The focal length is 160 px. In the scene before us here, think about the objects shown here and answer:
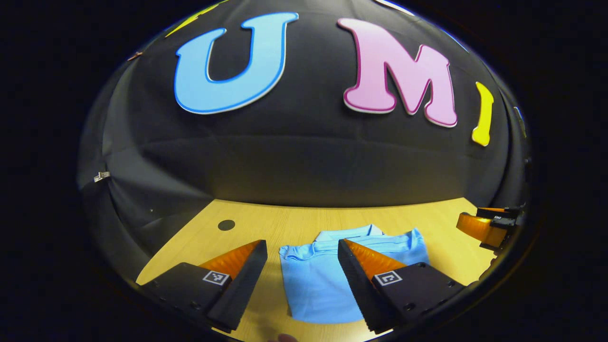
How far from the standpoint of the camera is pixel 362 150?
31.8 centimetres

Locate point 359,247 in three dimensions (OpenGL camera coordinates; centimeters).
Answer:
(5.1, -7.5, -11.6)

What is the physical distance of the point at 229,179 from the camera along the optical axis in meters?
0.399

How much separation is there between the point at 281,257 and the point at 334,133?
1.049 feet

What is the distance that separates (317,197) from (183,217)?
520 millimetres

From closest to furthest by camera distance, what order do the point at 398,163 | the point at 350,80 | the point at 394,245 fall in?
the point at 350,80 < the point at 394,245 < the point at 398,163

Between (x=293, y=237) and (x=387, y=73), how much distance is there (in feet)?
1.556

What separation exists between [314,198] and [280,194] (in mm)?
97

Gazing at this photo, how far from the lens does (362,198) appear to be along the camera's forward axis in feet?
1.369

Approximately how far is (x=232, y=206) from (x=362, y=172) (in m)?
0.421

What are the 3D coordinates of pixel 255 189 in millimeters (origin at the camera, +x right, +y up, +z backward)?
(-137, -50, -421)

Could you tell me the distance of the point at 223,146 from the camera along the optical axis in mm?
326

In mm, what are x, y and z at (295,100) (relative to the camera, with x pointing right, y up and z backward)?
(-14, 162, -262)

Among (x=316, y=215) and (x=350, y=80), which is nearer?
(x=350, y=80)

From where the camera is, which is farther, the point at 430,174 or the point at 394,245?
the point at 430,174

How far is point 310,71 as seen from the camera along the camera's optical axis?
22.5 centimetres

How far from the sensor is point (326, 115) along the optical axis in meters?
0.276

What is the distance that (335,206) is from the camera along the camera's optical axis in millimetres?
450

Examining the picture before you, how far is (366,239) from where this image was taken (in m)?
0.309

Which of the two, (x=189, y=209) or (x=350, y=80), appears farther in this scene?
(x=189, y=209)

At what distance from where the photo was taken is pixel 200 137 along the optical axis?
1.010 ft

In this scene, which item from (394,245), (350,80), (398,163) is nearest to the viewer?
(350,80)

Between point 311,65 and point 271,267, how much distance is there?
1.508 ft
